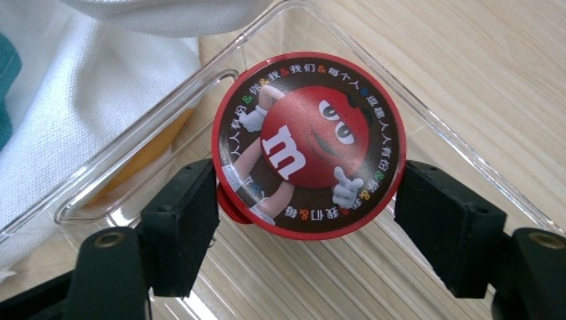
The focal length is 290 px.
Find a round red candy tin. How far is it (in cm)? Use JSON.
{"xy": [309, 147], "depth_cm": 8.3}
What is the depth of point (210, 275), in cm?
15.8
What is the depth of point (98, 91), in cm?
11.5
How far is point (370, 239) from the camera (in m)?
0.167
